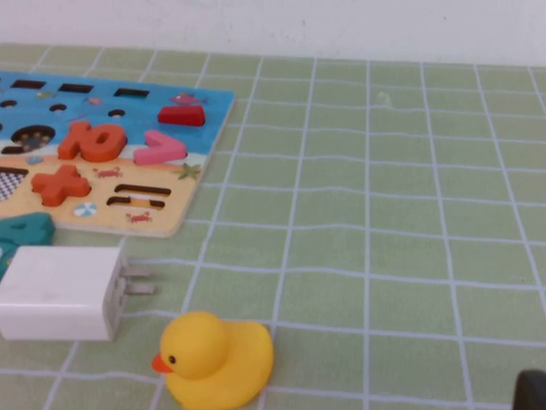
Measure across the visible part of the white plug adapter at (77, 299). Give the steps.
Physical size ≈ 5.0 cm
Endpoints: (77, 246), (77, 340)
Size in the image = 340 − 246 = 94 px
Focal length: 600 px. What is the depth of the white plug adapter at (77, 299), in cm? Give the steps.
Distance from the camera = focal length × physical size / size in the image = 600 × 5.0 / 94 = 31.9 cm
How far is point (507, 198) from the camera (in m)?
0.42
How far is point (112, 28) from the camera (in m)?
0.56
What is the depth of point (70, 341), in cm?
31.0
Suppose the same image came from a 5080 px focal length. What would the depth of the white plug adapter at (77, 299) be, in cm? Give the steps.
Distance from the camera = focal length × physical size / size in the image = 5080 × 5.0 / 94 = 270.2 cm
